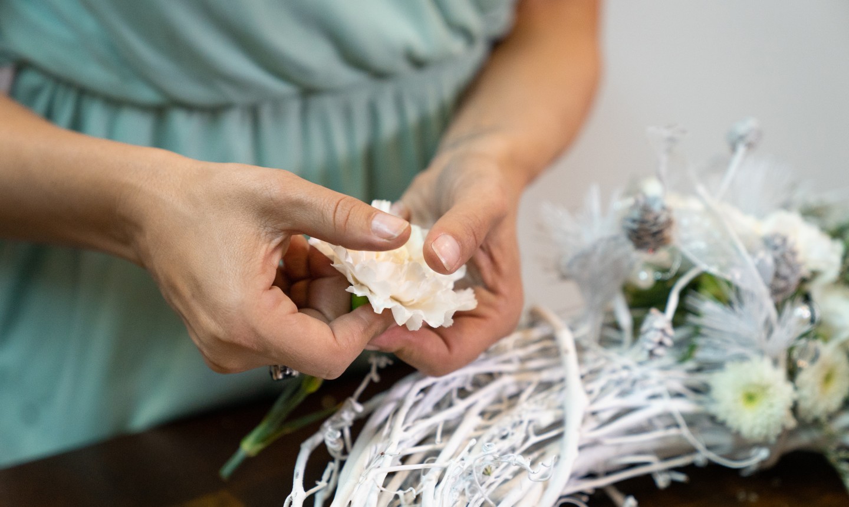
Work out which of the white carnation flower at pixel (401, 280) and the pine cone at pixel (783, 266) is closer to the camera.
The white carnation flower.
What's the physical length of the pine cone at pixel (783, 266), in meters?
0.035 m.
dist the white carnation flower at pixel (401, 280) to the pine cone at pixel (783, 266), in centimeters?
23.5 cm.
